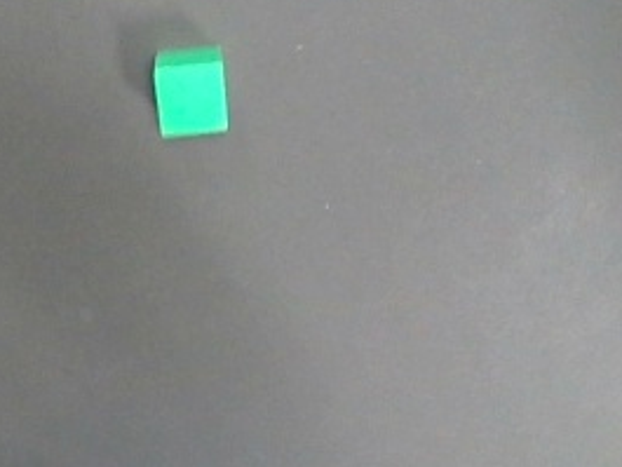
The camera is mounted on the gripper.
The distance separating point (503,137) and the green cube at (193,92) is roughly 7 inches.
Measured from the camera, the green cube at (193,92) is 19 inches away.
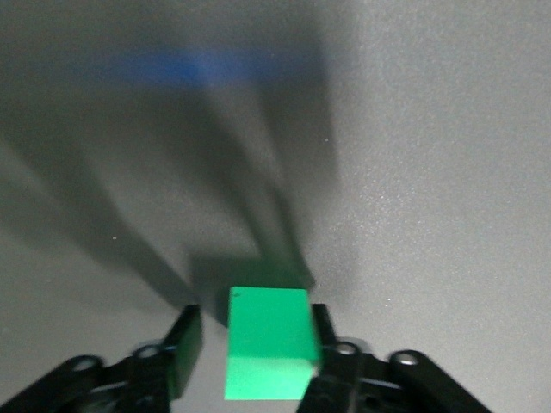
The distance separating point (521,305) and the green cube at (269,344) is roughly 5 inches.
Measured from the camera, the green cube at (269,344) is 5 inches away.
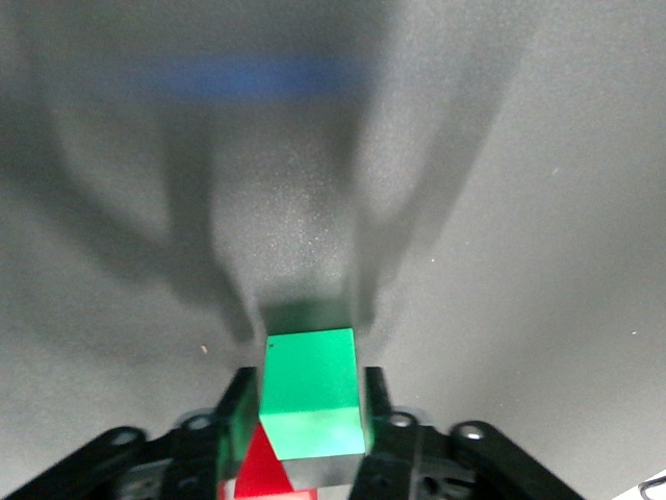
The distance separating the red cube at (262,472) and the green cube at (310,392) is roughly 2 inches.
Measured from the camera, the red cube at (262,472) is 6 inches away.
